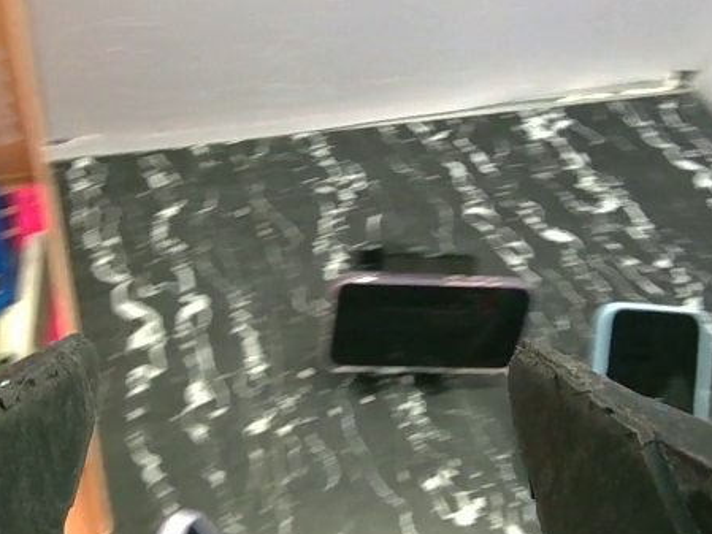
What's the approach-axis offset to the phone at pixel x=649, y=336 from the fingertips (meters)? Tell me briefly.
Close to 0.170 m.
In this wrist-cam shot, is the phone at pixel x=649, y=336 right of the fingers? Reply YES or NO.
YES.
